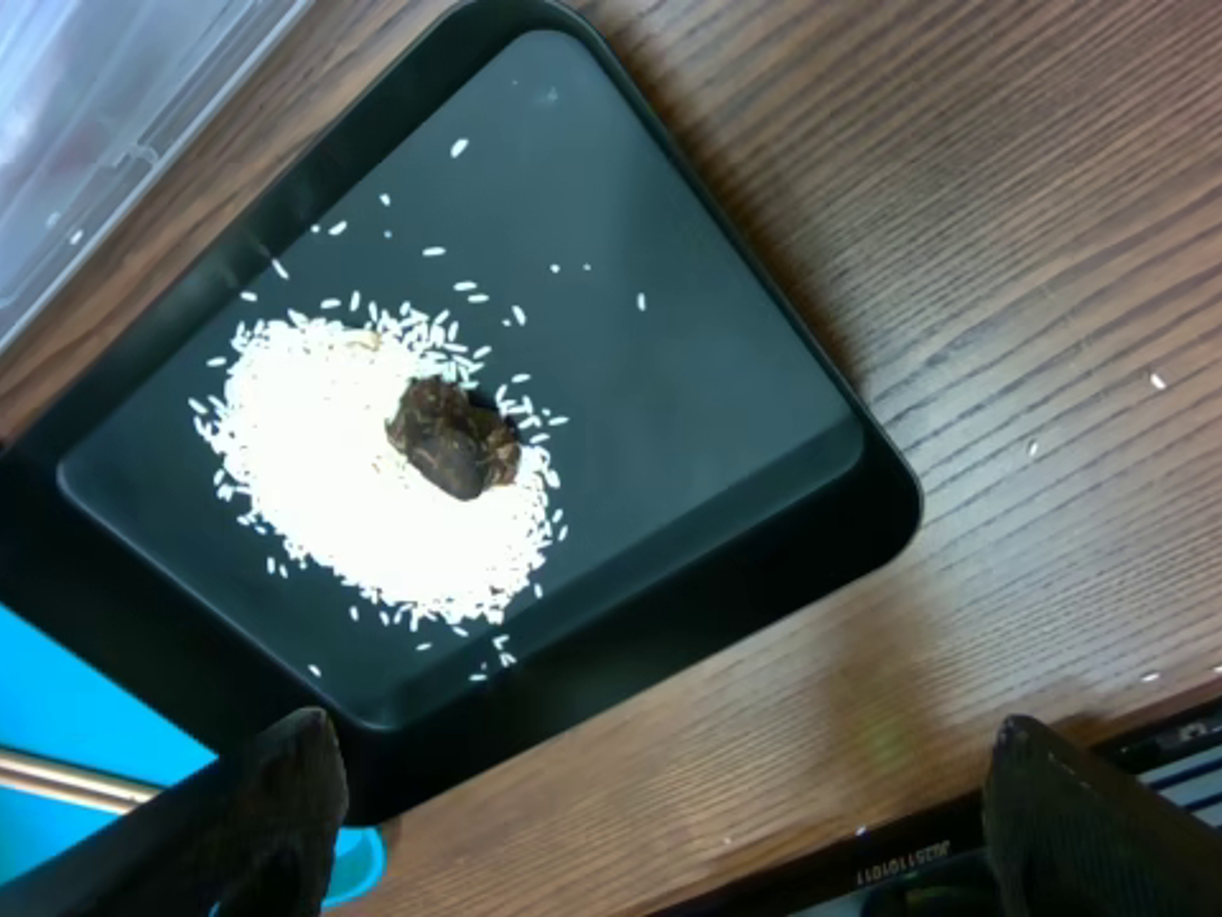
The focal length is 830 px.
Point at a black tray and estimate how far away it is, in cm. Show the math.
Location: (737, 497)
Opposite edges: (217, 239), (653, 682)
Apparent span = √((653 − 217)² + (682 − 239)²) = 622 px
Physical span ≈ 20.0 cm
Depth = focal length × physical span ÷ apparent span = 830 × 20.0 ÷ 622 = 26.7 cm
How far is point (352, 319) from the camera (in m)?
0.260
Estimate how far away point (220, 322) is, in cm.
26.3
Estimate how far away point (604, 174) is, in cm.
23.3
